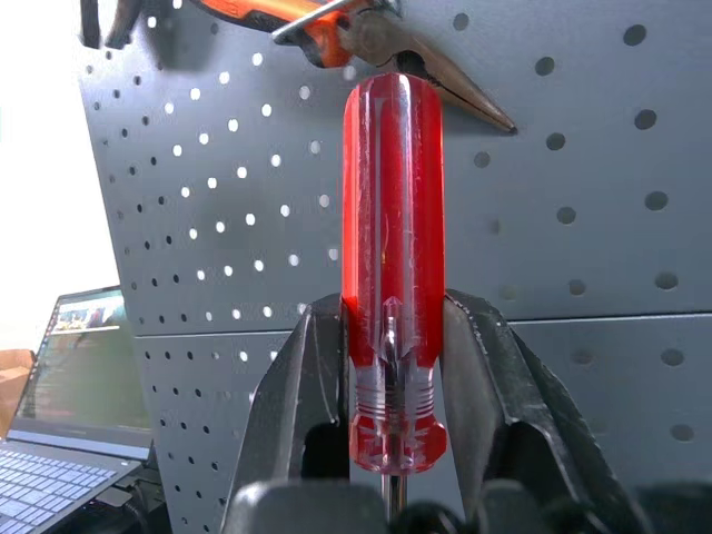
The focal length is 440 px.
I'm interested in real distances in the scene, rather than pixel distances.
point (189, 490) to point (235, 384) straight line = 10.4 cm
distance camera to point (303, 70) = 18.7 cm
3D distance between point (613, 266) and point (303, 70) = 14.3 cm
